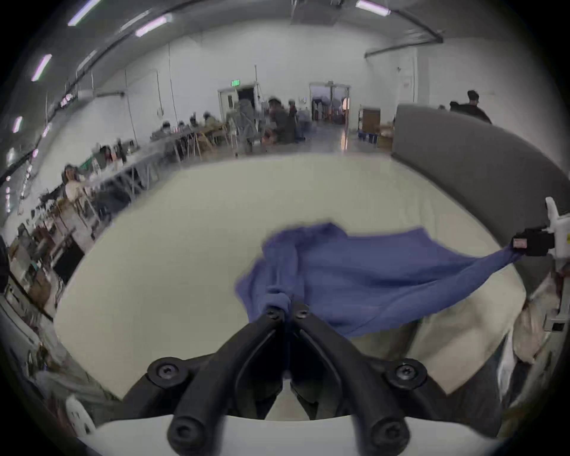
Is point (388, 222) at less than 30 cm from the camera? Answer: no
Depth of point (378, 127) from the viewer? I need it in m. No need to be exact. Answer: I'd estimate 3.71 m.
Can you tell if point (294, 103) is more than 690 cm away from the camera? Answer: no
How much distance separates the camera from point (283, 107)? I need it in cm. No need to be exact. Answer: Roughly 338 cm from the viewpoint.
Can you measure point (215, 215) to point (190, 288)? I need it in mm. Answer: 315 mm or so.
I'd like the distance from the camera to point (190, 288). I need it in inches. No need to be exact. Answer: Around 14 in.
